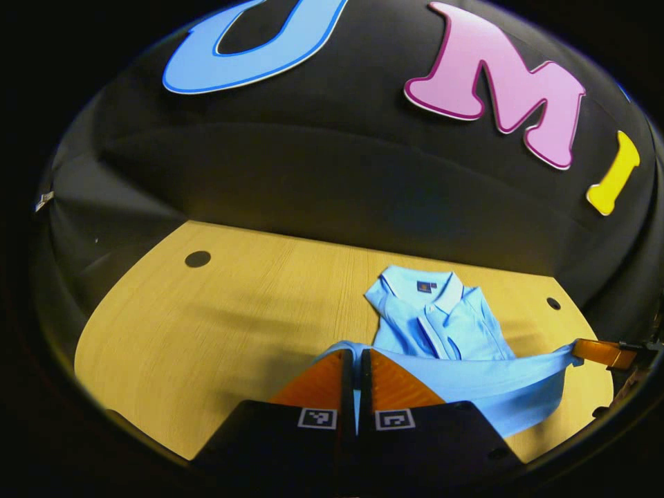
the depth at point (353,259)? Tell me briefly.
From where the picture was taken, point (353,259) is about 44.4 centimetres away.
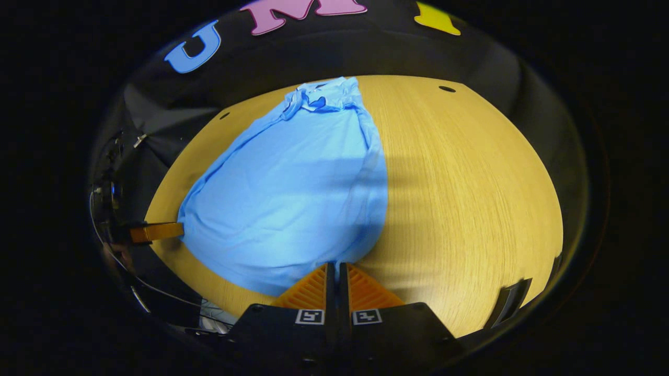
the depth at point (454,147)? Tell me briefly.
From where the picture was taken, point (454,147) is about 18.8 centimetres away.
